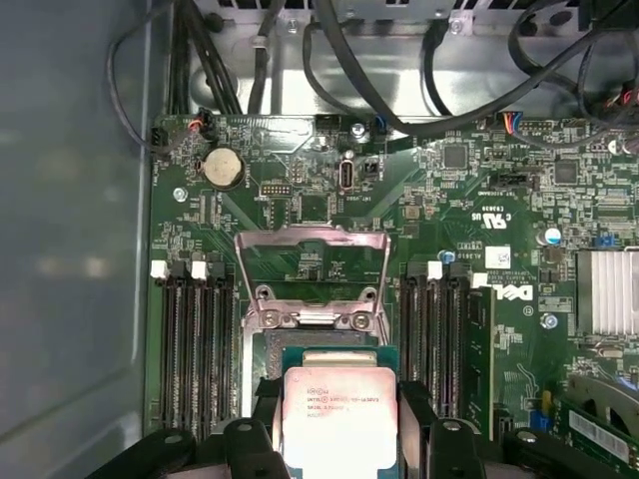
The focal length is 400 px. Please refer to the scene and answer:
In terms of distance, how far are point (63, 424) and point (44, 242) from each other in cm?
7.1

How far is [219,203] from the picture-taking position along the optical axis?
0.213m

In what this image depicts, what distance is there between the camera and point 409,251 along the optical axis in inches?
8.23

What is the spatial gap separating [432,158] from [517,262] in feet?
0.233

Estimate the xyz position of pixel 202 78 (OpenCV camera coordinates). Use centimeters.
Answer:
(-6.9, -9.8, 23.1)

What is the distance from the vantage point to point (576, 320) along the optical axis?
0.204m

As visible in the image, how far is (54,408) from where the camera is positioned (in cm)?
14.6

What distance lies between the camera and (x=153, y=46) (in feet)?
0.709

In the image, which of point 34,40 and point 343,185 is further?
point 343,185

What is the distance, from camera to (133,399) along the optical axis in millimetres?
203

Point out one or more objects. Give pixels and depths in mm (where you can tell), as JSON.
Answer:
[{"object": "open socket", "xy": [300, 345]}, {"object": "metal load plate", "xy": [312, 261], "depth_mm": 210}, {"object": "cpu", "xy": [339, 410], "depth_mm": 143}]

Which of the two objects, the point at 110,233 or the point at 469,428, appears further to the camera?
the point at 110,233

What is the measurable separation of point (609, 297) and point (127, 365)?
0.245 metres

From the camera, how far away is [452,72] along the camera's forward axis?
22.6 cm

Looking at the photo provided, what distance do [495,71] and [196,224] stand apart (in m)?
0.191

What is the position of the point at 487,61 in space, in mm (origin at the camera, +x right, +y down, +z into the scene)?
(97, -106, 226)

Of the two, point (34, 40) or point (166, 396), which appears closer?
point (34, 40)

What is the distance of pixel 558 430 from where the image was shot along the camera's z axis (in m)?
0.183
